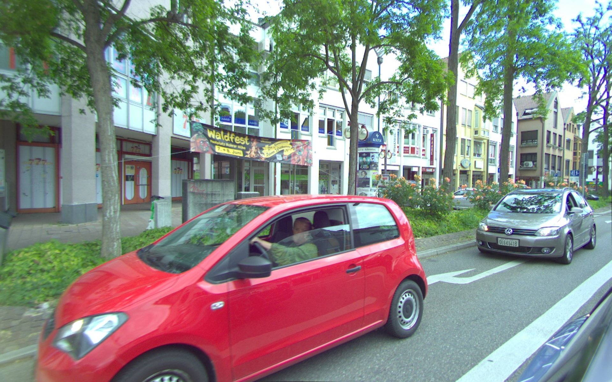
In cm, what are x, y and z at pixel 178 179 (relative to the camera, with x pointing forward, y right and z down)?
(1985, -778, -47)

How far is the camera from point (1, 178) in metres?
11.0

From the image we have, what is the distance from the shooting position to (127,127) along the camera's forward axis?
478 inches

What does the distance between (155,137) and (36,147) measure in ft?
13.4

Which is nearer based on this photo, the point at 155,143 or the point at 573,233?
the point at 573,233

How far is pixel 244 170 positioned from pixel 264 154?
807 inches

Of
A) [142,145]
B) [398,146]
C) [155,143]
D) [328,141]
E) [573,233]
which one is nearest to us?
[573,233]

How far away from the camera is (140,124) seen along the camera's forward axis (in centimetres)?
1285

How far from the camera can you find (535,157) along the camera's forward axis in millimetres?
47436

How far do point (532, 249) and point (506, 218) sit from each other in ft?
2.59

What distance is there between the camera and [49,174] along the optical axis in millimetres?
11992

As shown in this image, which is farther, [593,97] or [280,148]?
[593,97]

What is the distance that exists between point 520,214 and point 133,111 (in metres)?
13.2

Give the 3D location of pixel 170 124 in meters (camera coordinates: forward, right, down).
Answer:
(14.62, -6.06, -2.77)

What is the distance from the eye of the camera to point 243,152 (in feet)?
22.0

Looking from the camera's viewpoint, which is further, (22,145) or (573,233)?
(22,145)

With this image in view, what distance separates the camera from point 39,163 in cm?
1181

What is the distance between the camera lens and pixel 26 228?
885cm

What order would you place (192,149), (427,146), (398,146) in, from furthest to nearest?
(427,146) > (398,146) > (192,149)

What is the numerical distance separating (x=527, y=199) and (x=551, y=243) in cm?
254

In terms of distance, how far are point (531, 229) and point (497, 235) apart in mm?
630

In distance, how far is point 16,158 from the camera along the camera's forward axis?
11318 mm

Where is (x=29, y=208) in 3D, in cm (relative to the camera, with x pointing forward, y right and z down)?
(1161, -999, 76)
